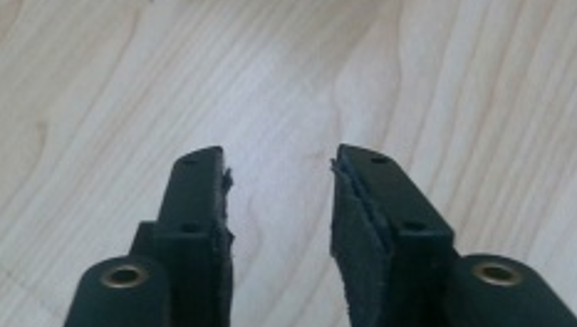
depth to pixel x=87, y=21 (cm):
24.0
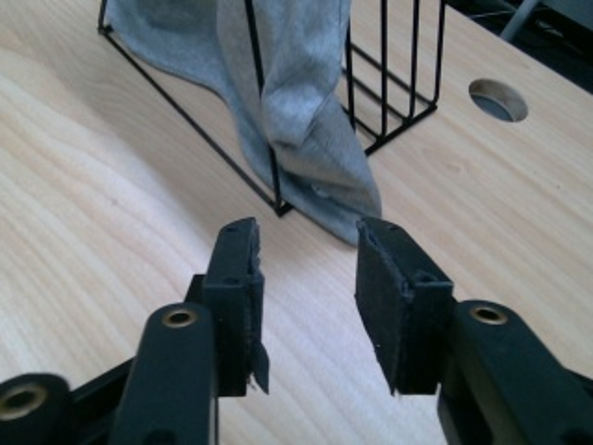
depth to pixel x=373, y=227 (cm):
9.6
